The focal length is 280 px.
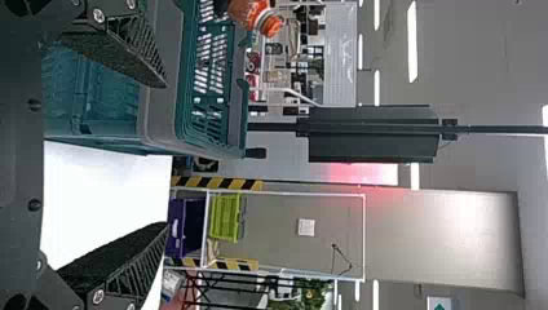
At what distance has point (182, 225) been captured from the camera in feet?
5.865

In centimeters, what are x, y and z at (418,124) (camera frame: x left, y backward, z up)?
(-74.9, -149.6, 15.6)

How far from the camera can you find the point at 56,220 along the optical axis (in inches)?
17.14

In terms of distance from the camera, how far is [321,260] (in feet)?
7.175

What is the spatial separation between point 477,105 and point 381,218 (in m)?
1.569

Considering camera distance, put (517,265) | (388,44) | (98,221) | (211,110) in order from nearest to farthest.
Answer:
1. (98,221)
2. (211,110)
3. (517,265)
4. (388,44)

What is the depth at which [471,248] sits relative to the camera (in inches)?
81.09

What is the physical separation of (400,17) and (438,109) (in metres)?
2.926

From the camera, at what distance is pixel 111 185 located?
55.2cm

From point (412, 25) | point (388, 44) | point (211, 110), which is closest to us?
point (211, 110)

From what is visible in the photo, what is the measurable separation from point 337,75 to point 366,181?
38.18 inches

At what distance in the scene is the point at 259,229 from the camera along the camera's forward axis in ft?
7.504

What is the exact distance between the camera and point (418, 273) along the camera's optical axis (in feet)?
6.849

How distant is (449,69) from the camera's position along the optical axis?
10.855ft

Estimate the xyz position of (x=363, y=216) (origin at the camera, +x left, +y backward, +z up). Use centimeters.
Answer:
(-65.1, -213.2, -47.7)

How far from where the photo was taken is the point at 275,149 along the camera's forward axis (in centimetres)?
238.7

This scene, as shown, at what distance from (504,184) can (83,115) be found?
2786 millimetres

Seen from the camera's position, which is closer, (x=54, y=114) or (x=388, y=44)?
(x=54, y=114)

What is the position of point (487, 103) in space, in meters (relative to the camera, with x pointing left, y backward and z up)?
(-1.904, -2.525, 0.453)

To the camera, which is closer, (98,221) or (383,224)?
(98,221)

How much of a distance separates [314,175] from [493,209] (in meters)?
1.353

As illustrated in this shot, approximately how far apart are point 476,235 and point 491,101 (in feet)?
4.034

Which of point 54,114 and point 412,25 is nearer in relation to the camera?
point 54,114
